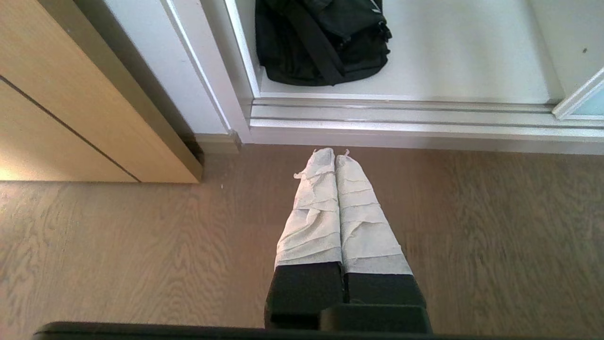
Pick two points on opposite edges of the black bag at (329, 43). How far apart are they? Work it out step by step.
Physical size ~ 34.8 cm
Opposite edges: (255, 43), (387, 43)
Size in the image = 387 - 255 = 132 px
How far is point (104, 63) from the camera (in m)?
0.418
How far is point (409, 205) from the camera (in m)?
0.746
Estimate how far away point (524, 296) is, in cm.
64.9
